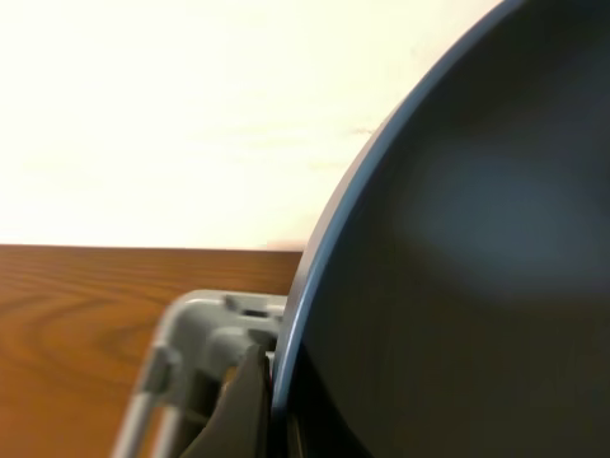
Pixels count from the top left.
[request] In this image, which is closer: the spot at [550, 148] or the spot at [301, 171]?
[reply] spot at [550, 148]
[request] Is the spot at [18, 220] further away from the camera than the spot at [558, 219]?
[reply] Yes.
[request] Which one is less deep in the scene, the spot at [282, 303] or the spot at [165, 38]?
[reply] spot at [165, 38]
[request] Say how far the spot at [301, 171] is from the spot at [181, 428]. [mm] Just the number.
[reply] 192
